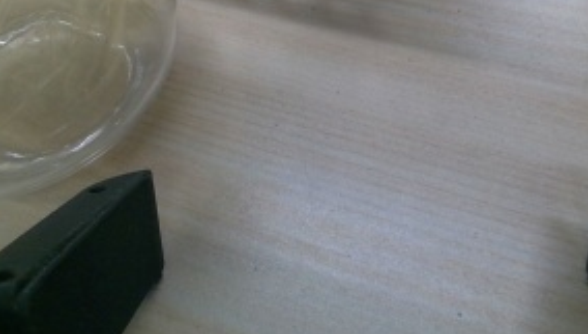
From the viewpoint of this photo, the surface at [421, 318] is 9.1 centimeters away.
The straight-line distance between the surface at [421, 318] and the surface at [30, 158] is 8.9 centimeters.
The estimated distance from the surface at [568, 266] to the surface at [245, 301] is 7.0 centimeters.
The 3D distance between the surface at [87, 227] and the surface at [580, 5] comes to 14.0 centimeters.
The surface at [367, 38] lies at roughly 12.5 centimeters from the camera.
